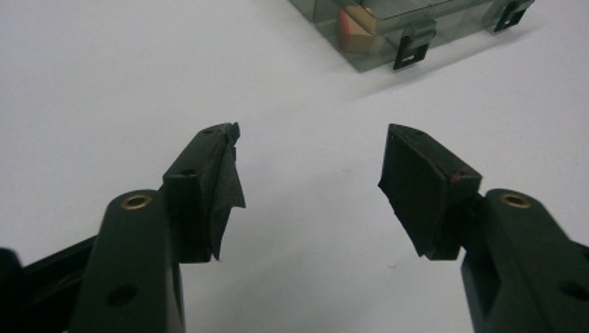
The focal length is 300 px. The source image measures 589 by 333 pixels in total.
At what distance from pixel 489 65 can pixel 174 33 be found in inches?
9.61

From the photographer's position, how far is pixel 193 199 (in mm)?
77

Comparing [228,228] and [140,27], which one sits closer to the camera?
[228,228]

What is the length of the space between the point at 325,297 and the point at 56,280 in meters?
0.100

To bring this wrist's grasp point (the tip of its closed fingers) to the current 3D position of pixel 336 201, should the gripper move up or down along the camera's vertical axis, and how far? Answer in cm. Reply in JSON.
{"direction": "down", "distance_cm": 2.3}

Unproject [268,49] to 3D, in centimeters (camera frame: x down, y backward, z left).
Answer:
(-8.7, -22.1, 1.9)

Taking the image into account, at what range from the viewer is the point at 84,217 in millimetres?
141

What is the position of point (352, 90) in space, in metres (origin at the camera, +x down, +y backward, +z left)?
(-0.052, -0.206, -0.039)

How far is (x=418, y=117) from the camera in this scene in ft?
0.651

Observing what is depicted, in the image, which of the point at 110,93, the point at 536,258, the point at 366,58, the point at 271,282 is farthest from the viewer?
the point at 366,58

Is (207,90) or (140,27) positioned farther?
(140,27)

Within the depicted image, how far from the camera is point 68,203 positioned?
0.144 meters

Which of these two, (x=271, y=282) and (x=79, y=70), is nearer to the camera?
(x=271, y=282)

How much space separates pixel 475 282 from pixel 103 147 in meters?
0.177

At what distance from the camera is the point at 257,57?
8.46 inches

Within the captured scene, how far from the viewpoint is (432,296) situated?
0.138 m

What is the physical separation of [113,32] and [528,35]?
34.4 centimetres

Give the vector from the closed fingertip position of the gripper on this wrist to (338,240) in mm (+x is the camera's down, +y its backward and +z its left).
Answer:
(41, -40, -17)

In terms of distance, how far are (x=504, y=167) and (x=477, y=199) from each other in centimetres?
13.4

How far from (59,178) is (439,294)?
0.193 m

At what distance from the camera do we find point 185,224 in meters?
0.079

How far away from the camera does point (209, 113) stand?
183mm

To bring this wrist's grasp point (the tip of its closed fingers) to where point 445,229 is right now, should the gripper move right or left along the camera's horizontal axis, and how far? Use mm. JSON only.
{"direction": "right", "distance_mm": 36}

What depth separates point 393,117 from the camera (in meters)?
0.196

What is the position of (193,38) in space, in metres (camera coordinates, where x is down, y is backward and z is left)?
(-0.095, -0.220, 0.074)

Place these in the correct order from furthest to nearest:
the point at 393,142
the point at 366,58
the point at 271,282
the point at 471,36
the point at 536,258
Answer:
1. the point at 471,36
2. the point at 366,58
3. the point at 271,282
4. the point at 393,142
5. the point at 536,258

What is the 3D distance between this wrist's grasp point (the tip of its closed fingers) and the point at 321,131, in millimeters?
79
